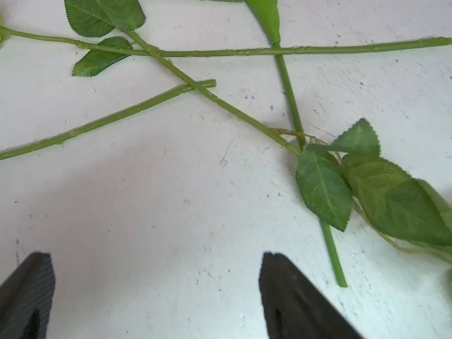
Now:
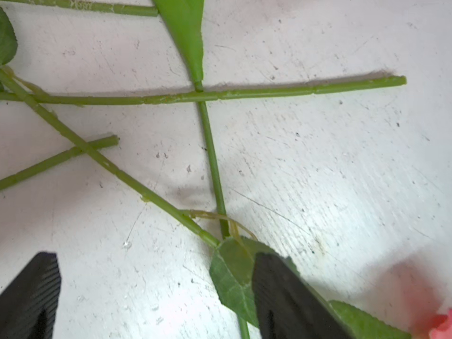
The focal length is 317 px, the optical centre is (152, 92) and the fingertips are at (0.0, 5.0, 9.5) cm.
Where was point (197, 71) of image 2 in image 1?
[275, 35]
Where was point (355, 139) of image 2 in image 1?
[414, 88]
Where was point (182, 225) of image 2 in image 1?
[270, 144]
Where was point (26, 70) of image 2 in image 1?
[148, 37]
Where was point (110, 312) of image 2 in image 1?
[211, 214]
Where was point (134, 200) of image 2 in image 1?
[228, 129]
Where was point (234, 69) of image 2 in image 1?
[304, 37]
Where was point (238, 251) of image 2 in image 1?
[319, 156]
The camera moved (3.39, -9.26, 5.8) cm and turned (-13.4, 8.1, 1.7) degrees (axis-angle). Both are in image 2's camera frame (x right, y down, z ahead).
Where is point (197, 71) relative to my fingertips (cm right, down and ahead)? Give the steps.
Match in image 1: (275, 35)
Lens distortion: small
Corrected for the turn = (275, 35) rotated by (13.4, -8.1, -1.7) degrees = (230, -45)
Disparity in y = -45 - 71 = -116 px
Pixels from centre = -45 - 92 = -137 px
Depth = (focal length * move down - pixels from centre * move ahead) / disparity = (317 * (-9.26) - (-137) * 5.8) / (-116) = (-2935.42 - (-794.6)) / (-116) = -2140.82 / (-116) = 18.5 cm
Right of the camera = (x - centre x) * depth / focal length = (197 - 152) * 18.5 / 317 = 2.6 cm
Down from the camera = (y - centre y) * depth / focal length = (71 - 92) * 18.5 / 317 = -1.2 cm
From the fingertips = (right, down, depth) - fingertips = (2.6, -1.2, 18.5) - (0.0, 5.0, 9.5) = (2.6, -6.2, 9.0) cm
Is that point where the fingertips would close? no
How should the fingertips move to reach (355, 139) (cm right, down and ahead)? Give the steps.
Match in image 1: (414, 88)
Lens distortion: small
Corrected for the turn = (414, 88) rotated by (13.4, -8.1, -1.7) degrees = (351, 10)
Disparity in y = 10 - 139 = -129 px
Pixels from centre = 10 - 92 = -82 px
Depth = (focal length * move down - pixels from centre * move ahead) / disparity = (317 * (-9.26) - (-82) * 5.8) / (-129) = (-2935.42 - (-475.6)) / (-129) = -2459.82 / (-129) = 19.1 cm
Right of the camera = (x - centre x) * depth / focal length = (355 - 152) * 19.1 / 317 = 12.2 cm
Down from the camera = (y - centre y) * depth / focal length = (139 - 92) * 19.1 / 317 = 2.8 cm
From the fingertips = (right, down, depth) - fingertips = (12.2, 2.8, 19.1) - (0.0, 5.0, 9.5) = (12.2, -2.2, 9.6) cm
Is that point where the fingertips would close? no
